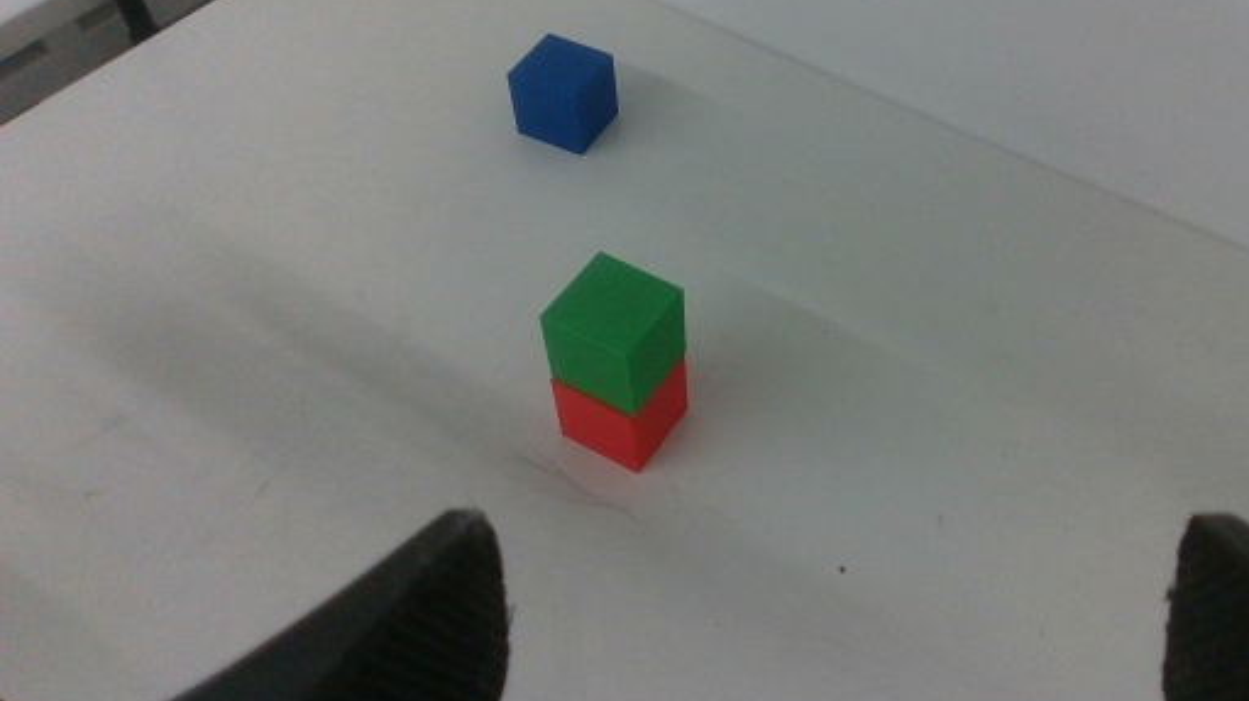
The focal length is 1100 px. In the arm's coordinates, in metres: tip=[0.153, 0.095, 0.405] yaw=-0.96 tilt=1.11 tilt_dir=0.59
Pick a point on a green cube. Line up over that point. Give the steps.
Green cube: at (612, 318)
Going straight down, the gripper lands: below the image
Offset right in the image ~ -0.076 m
Offset up in the image ~ 0.290 m
Image right, in the arm's axes = (cos(yaw), sin(yaw)) = (cos(-0.96), sin(-0.96)) = (0.574, -0.819)
Image up, in the arm's axes = (-sin(yaw), cos(yaw)) = (0.819, 0.574)
Move = offset right * image right + offset up * image up = -0.076 * (0.574, -0.819) + 0.290 * (0.819, 0.574) = (0.194, 0.229) m
Target = tip + move = (0.153, 0.095) + (0.194, 0.229) = (0.347, 0.324) m
Distance to move = sqrt(0.194**2 + 0.229**2) = 0.300 m
Lined up already (within 0.02 m)? 0.300 >= 0.02, so no
